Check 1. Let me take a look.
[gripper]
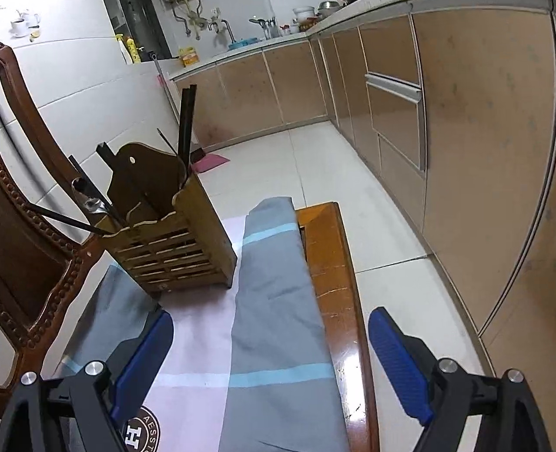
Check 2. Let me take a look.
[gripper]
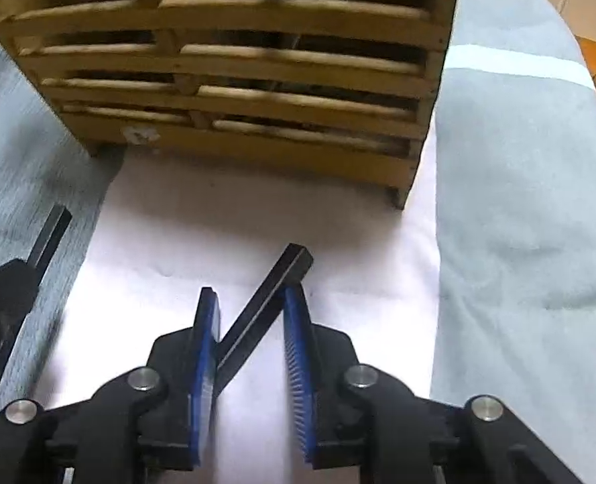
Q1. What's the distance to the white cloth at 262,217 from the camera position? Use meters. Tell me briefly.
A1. It's 0.14 m away.

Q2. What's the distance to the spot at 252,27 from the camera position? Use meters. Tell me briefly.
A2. Somewhere near 0.08 m.

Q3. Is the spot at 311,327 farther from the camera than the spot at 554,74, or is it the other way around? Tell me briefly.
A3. My answer is the spot at 554,74.

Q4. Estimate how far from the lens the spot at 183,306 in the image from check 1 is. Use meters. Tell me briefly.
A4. About 0.32 m from the camera.

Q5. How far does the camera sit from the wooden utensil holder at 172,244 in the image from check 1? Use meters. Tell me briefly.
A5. It's 0.29 m away.

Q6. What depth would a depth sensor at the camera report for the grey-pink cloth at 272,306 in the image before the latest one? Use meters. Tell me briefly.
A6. That's 0.28 m.

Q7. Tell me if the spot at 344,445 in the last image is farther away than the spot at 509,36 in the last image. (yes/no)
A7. no

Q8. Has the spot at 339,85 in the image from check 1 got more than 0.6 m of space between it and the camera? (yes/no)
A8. yes

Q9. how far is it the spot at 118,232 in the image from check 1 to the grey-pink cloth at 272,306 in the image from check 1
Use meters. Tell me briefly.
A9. It comes to 0.20 m.

